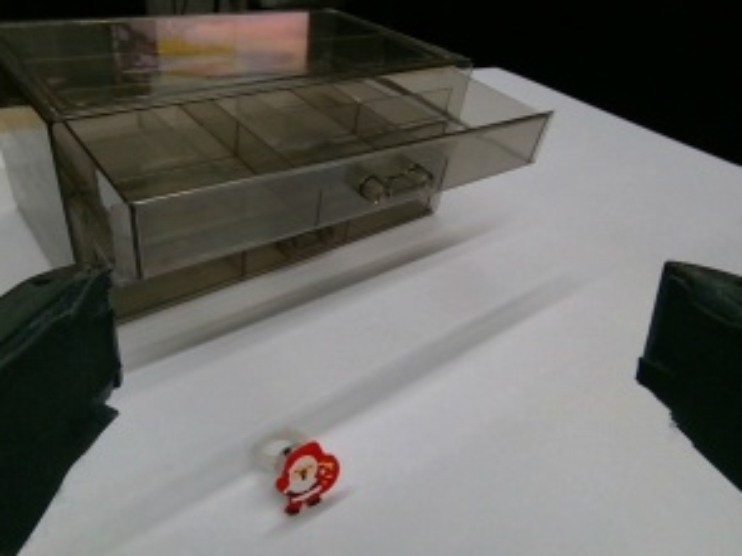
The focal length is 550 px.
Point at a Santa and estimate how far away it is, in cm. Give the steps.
Location: (308, 469)
Opposite edges: (275, 487), (335, 461)
Span in the image = sqrt((335 - 275)^2 + (487 - 461)^2) = 65 px
Real span: about 2.3 cm
Distance from the camera = focal length * real span / span in the image = 550 * 2.3 / 65 = 19.5 cm
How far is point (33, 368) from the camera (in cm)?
6.9
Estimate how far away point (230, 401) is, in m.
0.23
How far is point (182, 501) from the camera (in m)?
0.19
